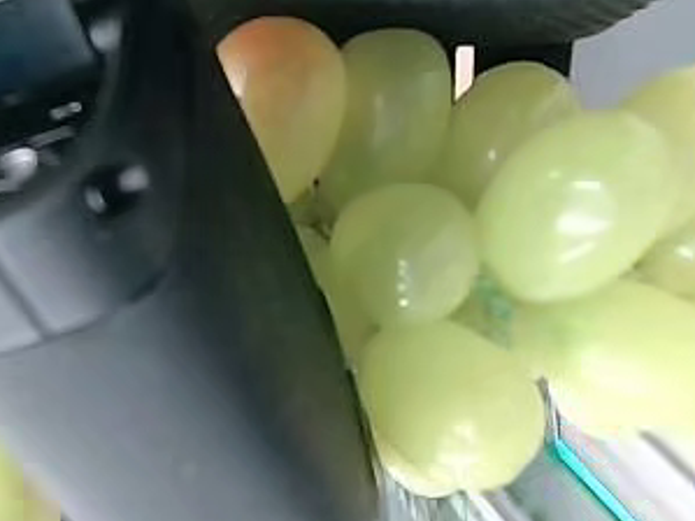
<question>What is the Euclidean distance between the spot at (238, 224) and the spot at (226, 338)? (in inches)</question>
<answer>about 0.4 in</answer>
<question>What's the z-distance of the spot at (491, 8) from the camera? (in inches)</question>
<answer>about 3.5 in</answer>
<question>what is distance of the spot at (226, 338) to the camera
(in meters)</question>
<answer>about 0.065 m</answer>
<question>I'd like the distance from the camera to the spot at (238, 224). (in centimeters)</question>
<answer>about 6.5 cm</answer>
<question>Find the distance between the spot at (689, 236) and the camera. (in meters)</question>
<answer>about 0.106 m</answer>
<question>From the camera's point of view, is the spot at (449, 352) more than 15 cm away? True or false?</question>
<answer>false</answer>
